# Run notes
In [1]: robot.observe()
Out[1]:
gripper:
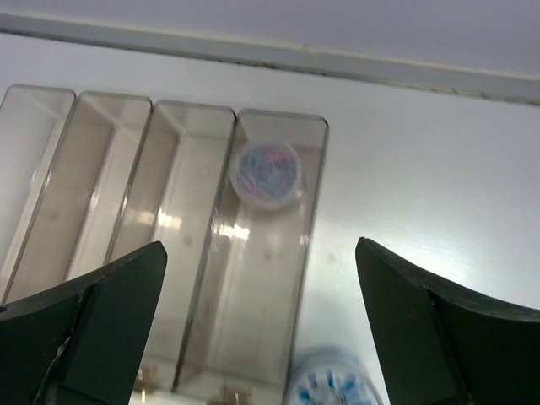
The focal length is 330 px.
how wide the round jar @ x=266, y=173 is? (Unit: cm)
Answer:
about 6.0 cm
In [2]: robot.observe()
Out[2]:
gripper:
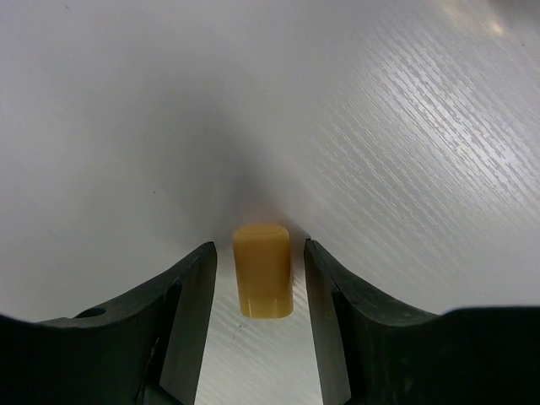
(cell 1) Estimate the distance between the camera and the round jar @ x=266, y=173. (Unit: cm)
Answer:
about 28.3 cm
